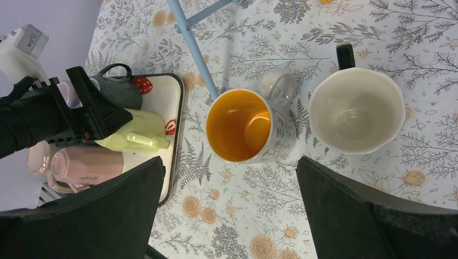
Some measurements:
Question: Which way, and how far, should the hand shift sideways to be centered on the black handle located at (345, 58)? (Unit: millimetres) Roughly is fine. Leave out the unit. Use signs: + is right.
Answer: 117

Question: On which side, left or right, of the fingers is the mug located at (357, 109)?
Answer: right

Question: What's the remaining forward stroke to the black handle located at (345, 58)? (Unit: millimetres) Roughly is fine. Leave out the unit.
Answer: 128

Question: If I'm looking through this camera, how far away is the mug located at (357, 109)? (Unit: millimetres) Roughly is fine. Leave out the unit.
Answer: 309

